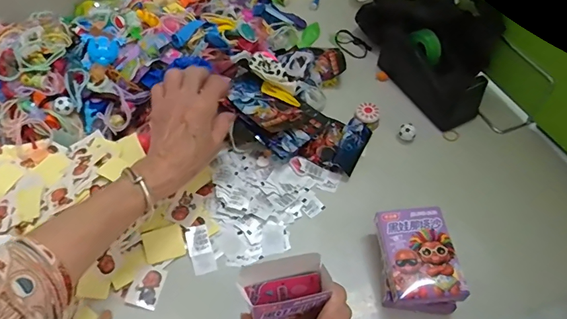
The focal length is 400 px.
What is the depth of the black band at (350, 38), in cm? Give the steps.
Edges: (335, 33), (367, 54)
Physical size ≈ 6.0 cm
Size in pixels = √((367 - 335)² + (54 - 33)²) = 38 px
Depth = focal length · physical size / size in pixels = 400 · 6.0 / 38 = 63.2 cm
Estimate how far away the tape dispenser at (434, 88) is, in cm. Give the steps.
Edges: (378, 57), (477, 112)
Physical size ≈ 15.3 cm
Size in pixels = √((477 - 378)² + (112 - 57)²) = 113 px
Depth = focal length · physical size / size in pixels = 400 · 15.3 / 113 = 54.2 cm
